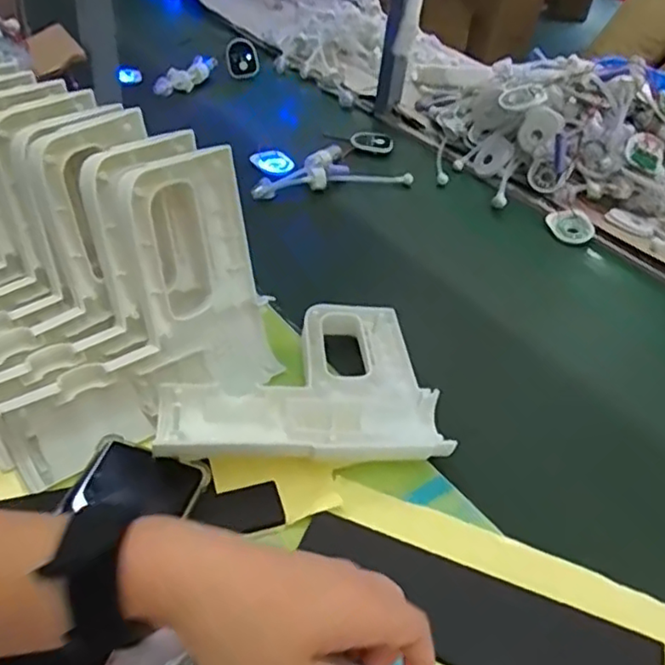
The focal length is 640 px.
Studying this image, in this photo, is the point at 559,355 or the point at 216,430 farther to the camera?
the point at 559,355

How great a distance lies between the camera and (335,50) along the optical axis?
1.09 metres

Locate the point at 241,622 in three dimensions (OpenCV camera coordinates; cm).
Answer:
(-3.7, 11.7, 25.6)

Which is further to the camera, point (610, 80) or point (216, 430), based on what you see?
point (610, 80)

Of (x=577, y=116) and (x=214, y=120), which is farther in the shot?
(x=214, y=120)

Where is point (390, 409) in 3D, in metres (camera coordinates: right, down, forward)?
(0.044, 0.058, 0.480)

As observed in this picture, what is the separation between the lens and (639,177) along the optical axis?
0.79 metres

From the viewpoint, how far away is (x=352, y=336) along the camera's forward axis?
1.874 feet

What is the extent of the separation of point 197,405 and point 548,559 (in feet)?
0.84

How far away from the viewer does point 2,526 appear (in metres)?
0.26

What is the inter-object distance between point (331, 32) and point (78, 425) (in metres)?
0.87

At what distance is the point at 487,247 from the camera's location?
79.4 cm

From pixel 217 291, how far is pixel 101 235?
0.290 feet

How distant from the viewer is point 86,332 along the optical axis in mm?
464

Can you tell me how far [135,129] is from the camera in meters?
0.45

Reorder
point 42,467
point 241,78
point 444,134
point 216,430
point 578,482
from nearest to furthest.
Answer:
point 42,467 < point 216,430 < point 578,482 < point 444,134 < point 241,78

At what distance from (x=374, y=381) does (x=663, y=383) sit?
403 mm

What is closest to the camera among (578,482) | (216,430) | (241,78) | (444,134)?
(216,430)

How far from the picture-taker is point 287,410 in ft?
1.51

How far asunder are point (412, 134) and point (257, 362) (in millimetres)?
587

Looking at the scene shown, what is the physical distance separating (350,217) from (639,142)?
0.37 meters

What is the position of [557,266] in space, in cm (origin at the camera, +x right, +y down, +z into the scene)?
(26.9, -7.9, 76.2)

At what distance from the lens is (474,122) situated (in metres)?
0.89
